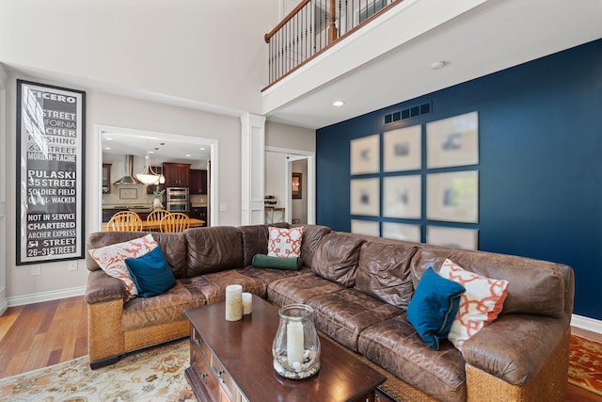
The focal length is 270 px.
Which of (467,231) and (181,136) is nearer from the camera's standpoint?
(467,231)

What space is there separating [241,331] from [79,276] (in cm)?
314

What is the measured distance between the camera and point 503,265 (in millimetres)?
1688

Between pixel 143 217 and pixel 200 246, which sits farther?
pixel 143 217

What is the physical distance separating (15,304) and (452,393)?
14.6 ft

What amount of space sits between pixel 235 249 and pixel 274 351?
205 cm

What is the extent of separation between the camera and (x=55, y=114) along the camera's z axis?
332 centimetres

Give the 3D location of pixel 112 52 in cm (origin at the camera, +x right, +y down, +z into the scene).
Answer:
(-235, -186, 339)

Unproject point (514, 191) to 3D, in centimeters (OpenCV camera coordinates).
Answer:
(243, -11, 309)

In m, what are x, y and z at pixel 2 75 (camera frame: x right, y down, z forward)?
(-3.21, -1.34, 2.91)

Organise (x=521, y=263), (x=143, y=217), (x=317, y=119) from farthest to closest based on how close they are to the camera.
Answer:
(x=143, y=217)
(x=317, y=119)
(x=521, y=263)

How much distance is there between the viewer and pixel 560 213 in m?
2.79

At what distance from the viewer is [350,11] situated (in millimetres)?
5762

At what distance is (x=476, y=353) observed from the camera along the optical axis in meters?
1.23

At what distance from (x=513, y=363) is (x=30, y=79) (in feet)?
16.5

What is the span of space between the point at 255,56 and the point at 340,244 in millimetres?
3556

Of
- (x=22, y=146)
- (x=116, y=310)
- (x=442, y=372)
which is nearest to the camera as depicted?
(x=442, y=372)

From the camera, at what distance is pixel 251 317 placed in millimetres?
1797

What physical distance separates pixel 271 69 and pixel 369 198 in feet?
9.21

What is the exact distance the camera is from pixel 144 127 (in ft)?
12.7

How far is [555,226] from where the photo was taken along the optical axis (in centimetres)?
281

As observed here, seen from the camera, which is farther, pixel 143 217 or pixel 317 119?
pixel 143 217

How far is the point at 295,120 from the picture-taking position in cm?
515
